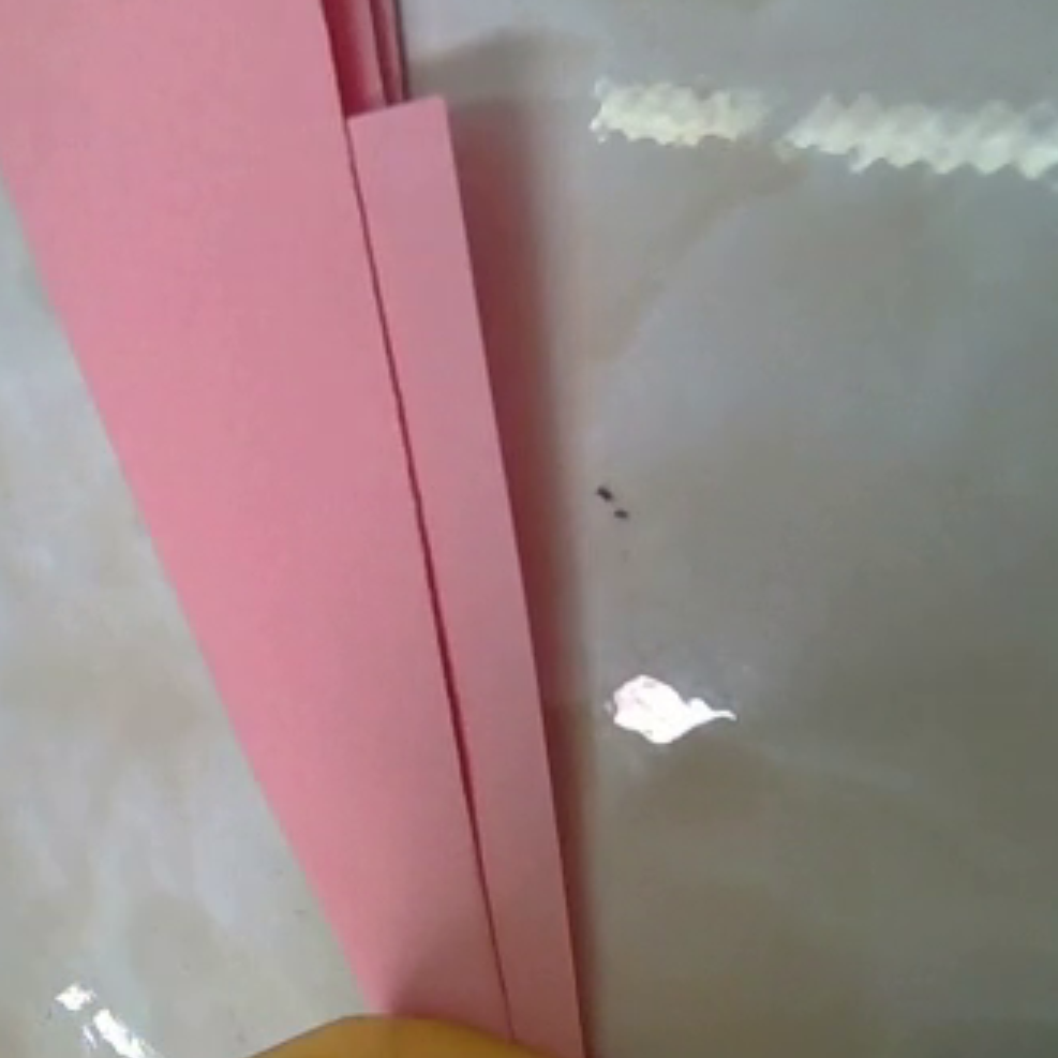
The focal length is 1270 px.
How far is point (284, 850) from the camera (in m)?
0.098
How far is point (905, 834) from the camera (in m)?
0.061
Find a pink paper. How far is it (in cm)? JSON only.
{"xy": [403, 139], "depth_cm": 6.6}
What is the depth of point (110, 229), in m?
0.086
